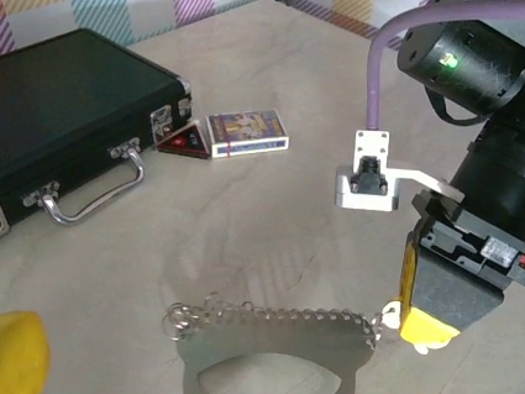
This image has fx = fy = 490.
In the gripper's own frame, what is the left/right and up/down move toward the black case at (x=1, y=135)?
Left: 0.266 m / down: 0.108 m
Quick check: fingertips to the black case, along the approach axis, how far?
0.345 m
